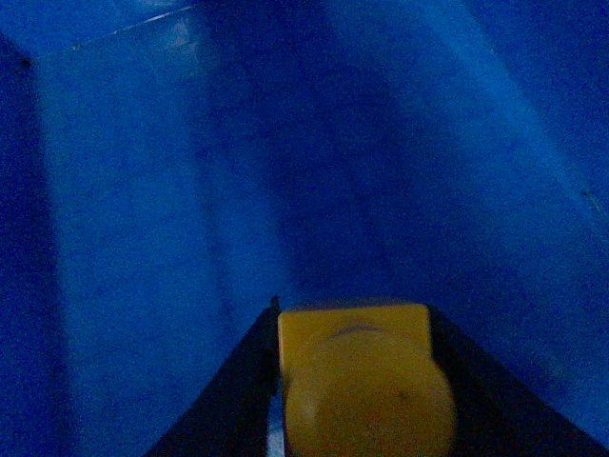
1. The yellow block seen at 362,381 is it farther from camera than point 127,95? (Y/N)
N
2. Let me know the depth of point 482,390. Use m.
0.071 m
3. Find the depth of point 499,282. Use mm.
202 mm
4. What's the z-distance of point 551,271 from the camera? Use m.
0.202 m
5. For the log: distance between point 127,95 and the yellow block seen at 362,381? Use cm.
26.8 cm
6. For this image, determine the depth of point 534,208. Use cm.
21.4 cm
